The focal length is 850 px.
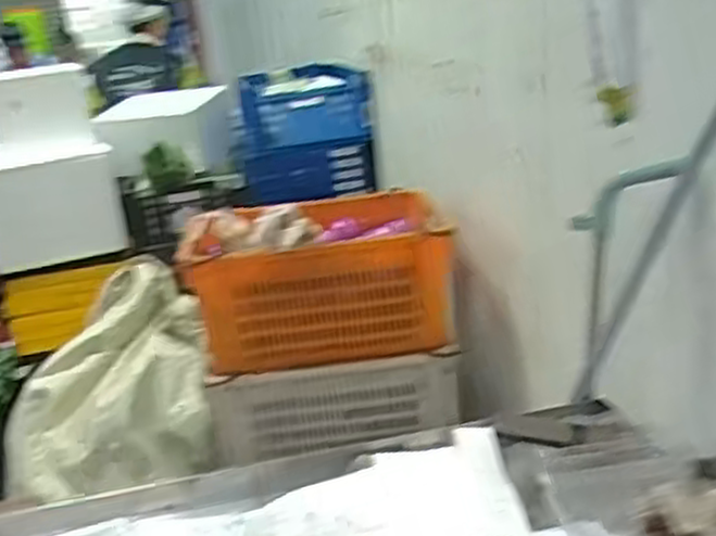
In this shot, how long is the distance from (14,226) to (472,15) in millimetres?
1515

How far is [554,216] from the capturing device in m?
1.583

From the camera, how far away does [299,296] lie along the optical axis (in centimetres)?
185.3

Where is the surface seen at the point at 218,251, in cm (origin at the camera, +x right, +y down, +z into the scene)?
(-29.9, -3.6, 181.8)

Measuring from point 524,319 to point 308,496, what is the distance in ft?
2.890

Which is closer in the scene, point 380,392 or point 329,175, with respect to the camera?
point 380,392

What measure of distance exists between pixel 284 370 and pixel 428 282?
1.302 feet

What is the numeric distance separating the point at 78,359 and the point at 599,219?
1.583 meters

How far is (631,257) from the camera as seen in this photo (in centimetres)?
118.2

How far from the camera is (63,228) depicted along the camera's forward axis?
2.611 m

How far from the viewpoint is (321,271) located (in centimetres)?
182.3

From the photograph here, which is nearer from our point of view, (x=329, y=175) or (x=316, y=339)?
(x=316, y=339)

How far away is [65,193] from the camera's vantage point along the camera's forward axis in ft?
8.449

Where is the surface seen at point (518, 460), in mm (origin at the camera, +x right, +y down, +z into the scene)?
(206, 248, 1102)

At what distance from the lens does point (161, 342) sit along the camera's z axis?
2.116m

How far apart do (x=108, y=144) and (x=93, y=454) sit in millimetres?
965

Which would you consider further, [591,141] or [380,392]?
[380,392]

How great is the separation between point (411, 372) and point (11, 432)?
41.80 inches

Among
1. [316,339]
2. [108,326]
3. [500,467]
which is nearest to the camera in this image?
[500,467]

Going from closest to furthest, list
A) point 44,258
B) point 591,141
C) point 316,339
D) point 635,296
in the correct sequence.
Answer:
point 635,296
point 591,141
point 316,339
point 44,258

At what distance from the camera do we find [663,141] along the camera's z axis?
1.229 m

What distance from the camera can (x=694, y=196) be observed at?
42.63 inches

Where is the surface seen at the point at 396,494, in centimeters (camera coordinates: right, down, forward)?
(4.7, 28.3, 106.6)
